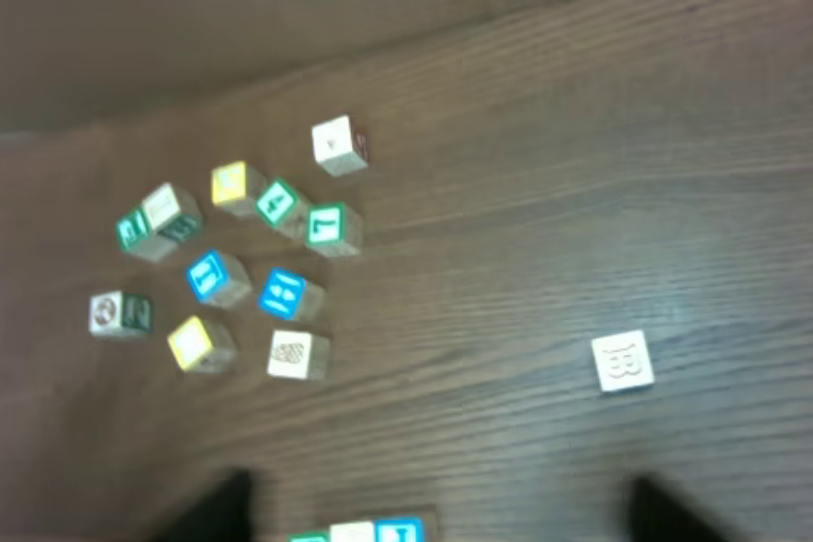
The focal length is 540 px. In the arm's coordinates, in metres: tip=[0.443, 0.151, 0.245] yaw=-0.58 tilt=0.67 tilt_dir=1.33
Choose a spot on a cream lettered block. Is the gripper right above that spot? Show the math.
Cream lettered block: at (341, 155)
Where the gripper would land: (565, 433)
Offset right in the picture ≈ -0.153 m
Offset up in the picture ≈ 0.197 m
Picture right, in the arm's axes = (cos(yaw), sin(yaw)) = (cos(-0.58), sin(-0.58)) = (0.836, -0.548)
Picture up, in the arm's axes = (-sin(yaw), cos(yaw)) = (0.548, 0.836)
Move = offset right × picture right + offset up × picture up = -0.153 × (0.836, -0.548) + 0.197 × (0.548, 0.836) = (-0.020, 0.249) m
New position = tip + move = (0.443, 0.151) + (-0.020, 0.249) = (0.423, 0.400) m
Distance to move = √((-0.020)² + 0.249²) = 0.250 m
Lined up (within 0.02 m)? 0.250 ≥ 0.02, so no
